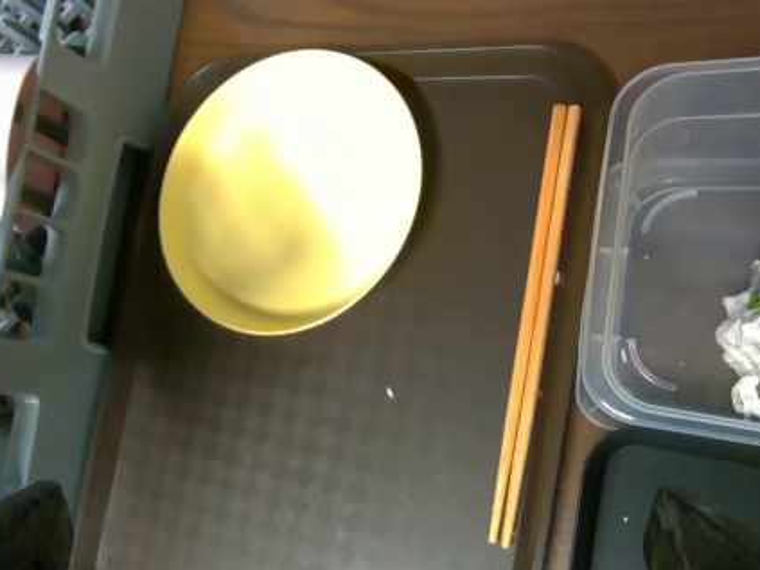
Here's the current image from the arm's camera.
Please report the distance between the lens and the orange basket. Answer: I can't find the orange basket in this picture.
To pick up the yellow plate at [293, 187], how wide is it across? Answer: I'd say 185 millimetres.
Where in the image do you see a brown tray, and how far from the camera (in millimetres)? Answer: [322, 486], 342 millimetres
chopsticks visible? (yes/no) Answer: yes
